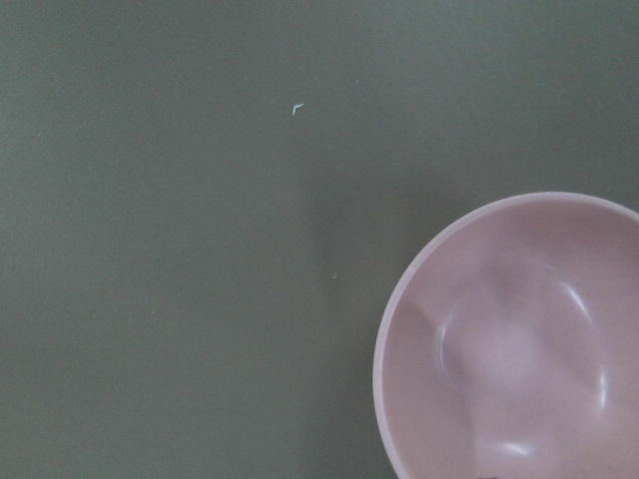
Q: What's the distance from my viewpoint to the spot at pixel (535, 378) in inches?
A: 8.5
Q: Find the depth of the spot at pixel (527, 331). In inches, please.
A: 8.6
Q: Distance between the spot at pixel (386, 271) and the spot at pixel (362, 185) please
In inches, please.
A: 1.7
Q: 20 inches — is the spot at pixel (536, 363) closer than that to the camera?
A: yes
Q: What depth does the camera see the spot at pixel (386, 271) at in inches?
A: 8.7
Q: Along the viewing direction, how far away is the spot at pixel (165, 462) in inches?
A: 8.3
